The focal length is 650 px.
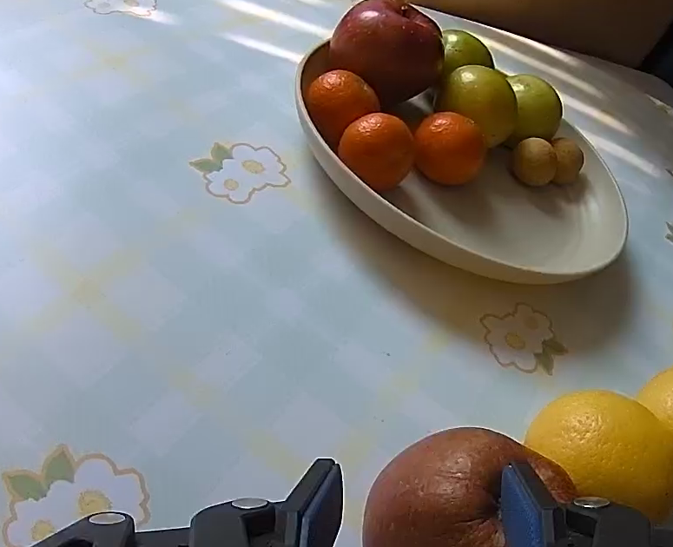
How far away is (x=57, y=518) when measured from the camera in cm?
16.6

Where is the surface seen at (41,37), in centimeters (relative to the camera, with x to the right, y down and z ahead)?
(-16.3, -12.9, 31.0)

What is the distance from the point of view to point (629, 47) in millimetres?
643

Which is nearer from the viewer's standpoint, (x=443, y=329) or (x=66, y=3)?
(x=443, y=329)

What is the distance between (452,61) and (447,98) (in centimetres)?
3.5

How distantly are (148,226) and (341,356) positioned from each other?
93mm

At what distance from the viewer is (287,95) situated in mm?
348

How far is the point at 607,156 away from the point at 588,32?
25.2cm

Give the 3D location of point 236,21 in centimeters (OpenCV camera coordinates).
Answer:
(-6.6, -15.9, 38.6)

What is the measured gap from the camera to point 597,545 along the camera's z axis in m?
0.084

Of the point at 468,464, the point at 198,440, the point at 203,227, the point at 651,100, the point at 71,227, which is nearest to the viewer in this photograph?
the point at 468,464

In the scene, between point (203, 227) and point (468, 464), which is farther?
point (203, 227)

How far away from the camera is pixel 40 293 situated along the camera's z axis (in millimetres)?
214

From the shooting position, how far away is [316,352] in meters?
0.240

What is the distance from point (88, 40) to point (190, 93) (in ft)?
0.236

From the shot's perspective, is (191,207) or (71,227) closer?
(71,227)

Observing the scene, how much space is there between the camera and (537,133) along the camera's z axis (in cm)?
36.6

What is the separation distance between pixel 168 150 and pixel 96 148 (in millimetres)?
33

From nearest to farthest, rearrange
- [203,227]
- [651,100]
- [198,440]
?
[198,440] < [203,227] < [651,100]

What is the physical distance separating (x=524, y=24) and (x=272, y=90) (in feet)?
1.207

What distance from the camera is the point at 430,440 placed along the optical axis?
166mm

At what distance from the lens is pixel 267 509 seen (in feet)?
0.342

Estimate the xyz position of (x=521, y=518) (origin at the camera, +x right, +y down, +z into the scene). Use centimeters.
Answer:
(3.5, 4.7, 11.4)
